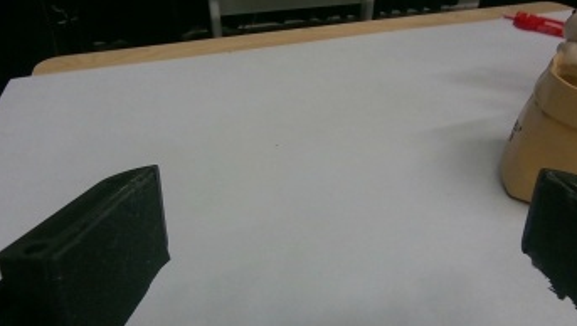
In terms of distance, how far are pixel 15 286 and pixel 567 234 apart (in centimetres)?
10.0

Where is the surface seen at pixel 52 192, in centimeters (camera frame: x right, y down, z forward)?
(-14.7, 1.9, 23.5)

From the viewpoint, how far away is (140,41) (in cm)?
184.4

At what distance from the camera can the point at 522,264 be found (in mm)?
182

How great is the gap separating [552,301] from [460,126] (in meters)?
0.151

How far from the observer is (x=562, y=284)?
75 mm

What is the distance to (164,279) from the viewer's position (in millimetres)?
184

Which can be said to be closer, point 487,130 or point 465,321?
point 465,321

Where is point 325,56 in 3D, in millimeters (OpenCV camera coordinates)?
(40, -114, 390)

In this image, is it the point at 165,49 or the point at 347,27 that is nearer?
the point at 165,49

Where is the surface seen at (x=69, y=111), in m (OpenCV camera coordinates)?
(-0.179, -0.042, 0.310)

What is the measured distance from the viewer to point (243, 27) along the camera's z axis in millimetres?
2057

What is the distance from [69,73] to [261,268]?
299 mm

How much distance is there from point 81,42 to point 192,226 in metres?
1.860

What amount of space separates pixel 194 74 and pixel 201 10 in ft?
5.325

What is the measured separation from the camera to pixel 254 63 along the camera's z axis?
0.379 metres

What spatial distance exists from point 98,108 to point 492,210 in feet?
1.005

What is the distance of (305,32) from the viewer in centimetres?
49.8

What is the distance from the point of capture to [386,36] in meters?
0.436

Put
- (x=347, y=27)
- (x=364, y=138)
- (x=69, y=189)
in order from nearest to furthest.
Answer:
(x=69, y=189) < (x=364, y=138) < (x=347, y=27)

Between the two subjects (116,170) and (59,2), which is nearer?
(116,170)

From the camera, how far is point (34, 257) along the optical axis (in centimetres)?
5.4

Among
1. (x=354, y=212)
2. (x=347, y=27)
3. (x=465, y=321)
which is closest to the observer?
(x=465, y=321)
